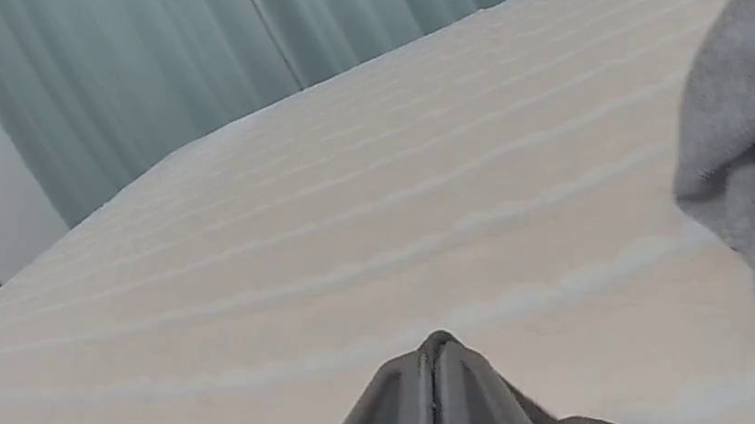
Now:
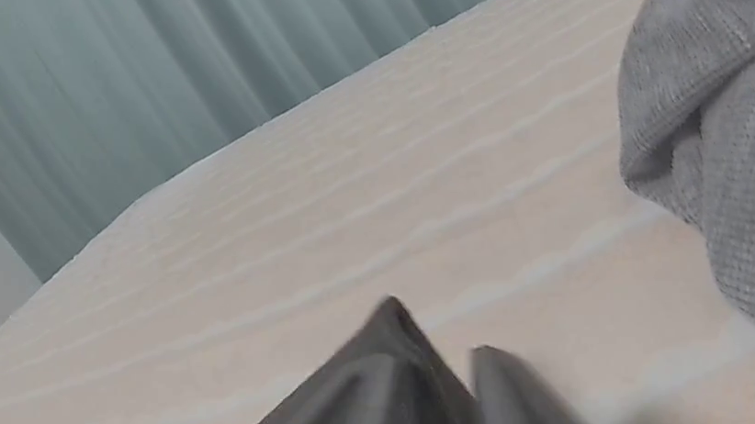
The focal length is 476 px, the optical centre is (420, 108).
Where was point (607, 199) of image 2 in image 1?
[655, 215]
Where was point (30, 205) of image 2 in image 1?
[65, 148]
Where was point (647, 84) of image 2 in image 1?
[711, 108]
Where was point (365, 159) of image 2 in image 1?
[407, 140]
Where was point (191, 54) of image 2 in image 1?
[236, 14]
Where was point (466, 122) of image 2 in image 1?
[513, 115]
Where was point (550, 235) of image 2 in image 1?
[595, 245]
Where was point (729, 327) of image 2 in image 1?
out of view
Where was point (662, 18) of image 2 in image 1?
[733, 43]
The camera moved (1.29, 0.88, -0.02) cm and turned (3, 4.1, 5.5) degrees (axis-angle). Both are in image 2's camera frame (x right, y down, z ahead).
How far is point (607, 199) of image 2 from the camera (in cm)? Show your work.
Match in image 1: (655, 215)
Lens distortion: too large to triangulate
Depth by eye ≈ 21.7 cm
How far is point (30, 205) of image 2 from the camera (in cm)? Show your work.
Match in image 1: (65, 148)
Lens distortion: too large to triangulate
Depth by eye ≈ 172.8 cm
